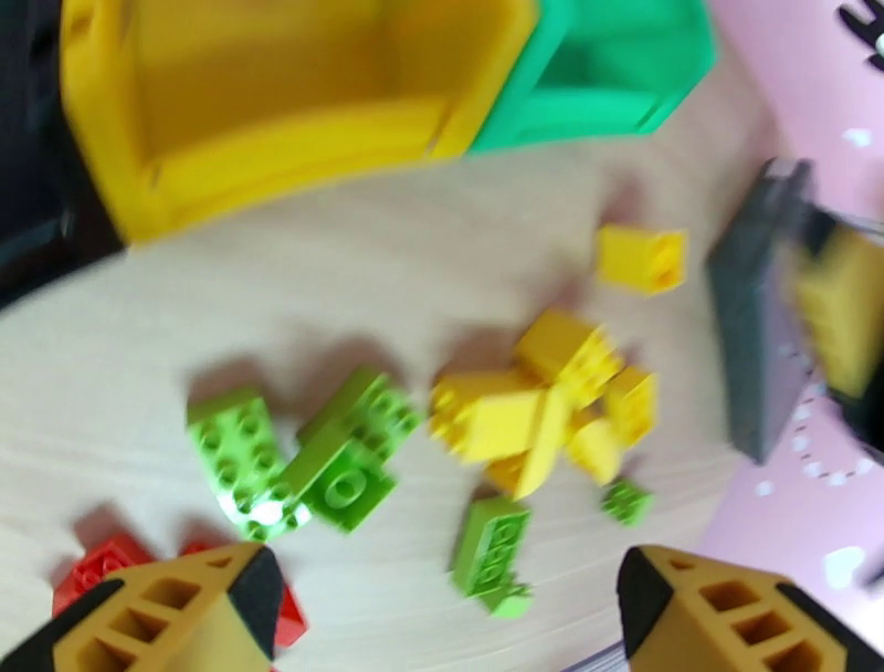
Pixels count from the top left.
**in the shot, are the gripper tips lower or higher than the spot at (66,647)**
In the shot, the gripper tips appear higher than the spot at (66,647).

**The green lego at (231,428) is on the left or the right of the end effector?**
I'm going with left.

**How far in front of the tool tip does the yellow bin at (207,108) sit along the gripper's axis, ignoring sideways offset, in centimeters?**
Approx. 9.8 centimeters.

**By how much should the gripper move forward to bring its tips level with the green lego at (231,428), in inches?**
It's 2.6 inches.

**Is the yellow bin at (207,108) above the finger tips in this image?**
Yes.

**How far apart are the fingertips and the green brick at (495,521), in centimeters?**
roughly 17.1 centimeters

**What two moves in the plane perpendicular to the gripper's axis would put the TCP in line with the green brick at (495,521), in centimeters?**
The gripper should go 2.7 centimeters to the right and 12.0 centimeters down.

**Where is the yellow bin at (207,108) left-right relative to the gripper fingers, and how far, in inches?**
Probably 3.4 inches to the left.

